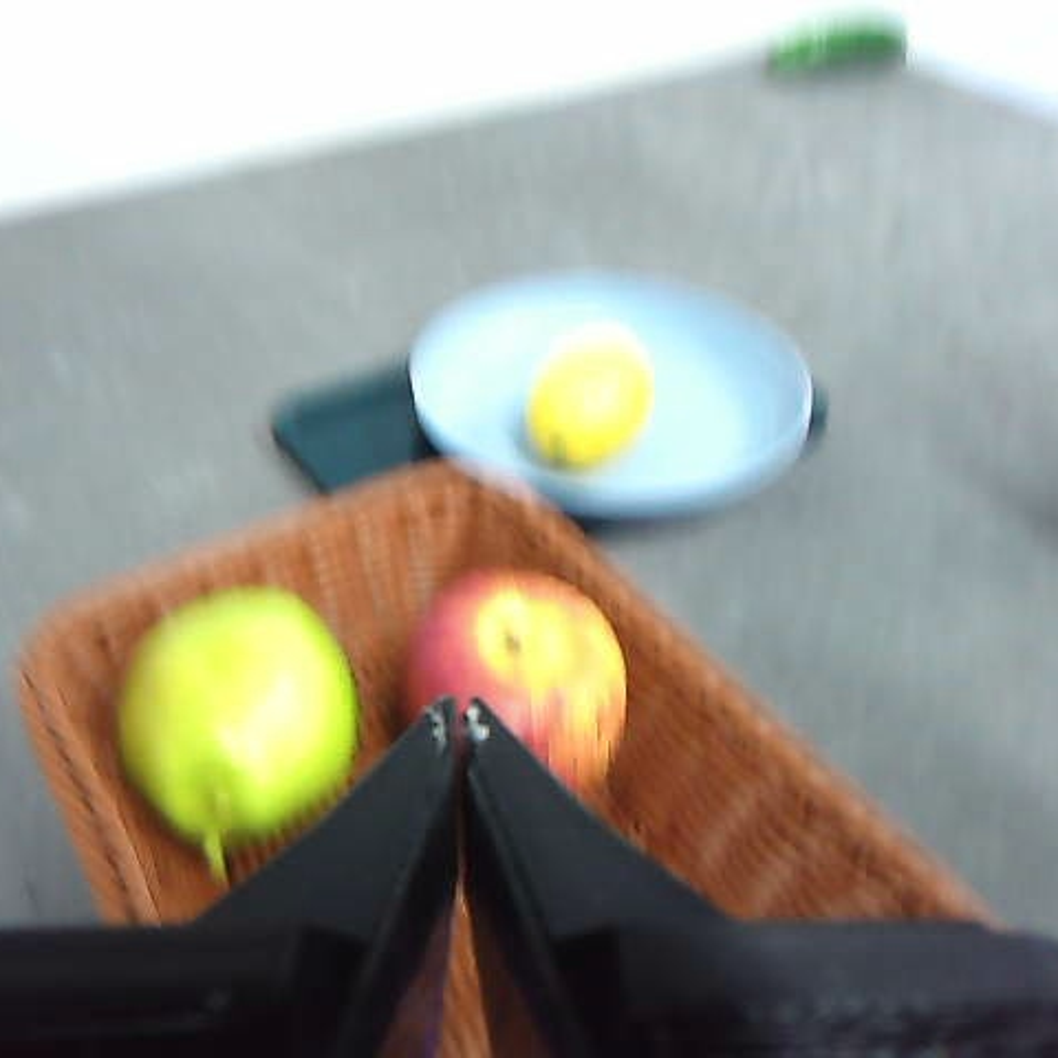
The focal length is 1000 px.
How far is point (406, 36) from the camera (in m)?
0.79
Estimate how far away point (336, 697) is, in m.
0.32
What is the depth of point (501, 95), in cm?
87.5
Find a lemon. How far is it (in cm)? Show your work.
Pixel: (591, 395)
Endpoints: (540, 371), (644, 423)
Apparent span = √((644 - 540)² + (423 - 371)²) = 116 px
Actual span ≈ 5.6 cm
Depth = focal length × actual span / apparent span = 1000 × 5.6 / 116 = 48.3 cm
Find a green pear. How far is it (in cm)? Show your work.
Pixel: (239, 706)
Endpoints: (139, 790), (334, 638)
Apparent span = √((334 - 139)² + (790 - 638)²) = 247 px
Actual span ≈ 7.5 cm
Depth = focal length × actual span / apparent span = 1000 × 7.5 / 247 = 30.4 cm
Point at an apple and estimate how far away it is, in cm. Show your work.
Pixel: (519, 640)
Endpoints: (419, 624), (625, 709)
Apparent span = √((625 - 419)² + (709 - 624)²) = 223 px
Actual span ≈ 7.1 cm
Depth = focal length × actual span / apparent span = 1000 × 7.1 / 223 = 31.8 cm
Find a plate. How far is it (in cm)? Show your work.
Pixel: (730, 424)
Endpoints: (415, 395), (812, 395)
Apparent span = 812 - 415 = 397 px
Actual span ≈ 19.8 cm
Depth = focal length × actual span / apparent span = 1000 × 19.8 / 397 = 49.9 cm
